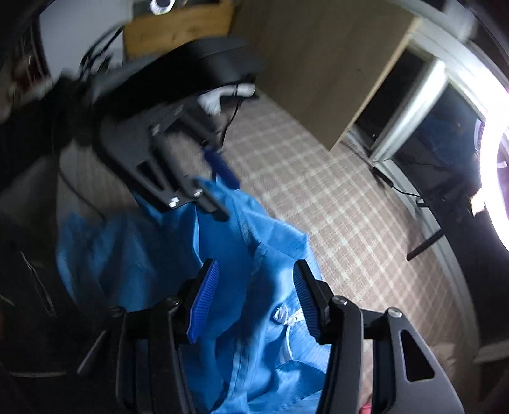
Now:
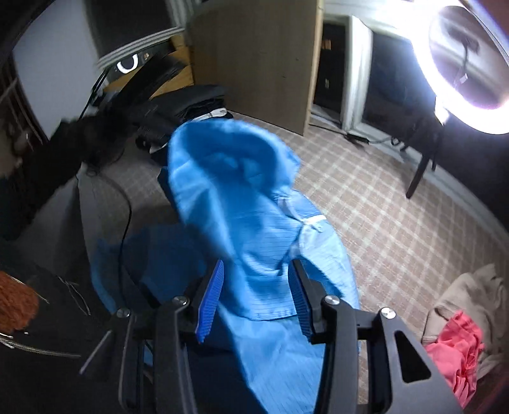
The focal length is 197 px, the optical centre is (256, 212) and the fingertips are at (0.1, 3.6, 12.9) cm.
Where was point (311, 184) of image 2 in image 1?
[324, 215]
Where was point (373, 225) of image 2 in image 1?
[369, 281]
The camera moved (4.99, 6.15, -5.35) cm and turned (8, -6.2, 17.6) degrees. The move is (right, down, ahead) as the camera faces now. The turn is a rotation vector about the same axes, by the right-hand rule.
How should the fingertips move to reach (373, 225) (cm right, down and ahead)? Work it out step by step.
Same point in image 1: (369, 281)
Lens distortion: too large to triangulate
Estimated depth ≈ 29.2 cm
Right of the camera ≈ 19.9 cm
Down from the camera ≈ 2.3 cm
Offset = (right, down, depth) - fingertips = (19.9, 2.3, 29.2) - (0.1, 3.6, 12.9) = (19.8, -1.3, 16.3) cm
If I closed now, would that point be between the fingertips? no
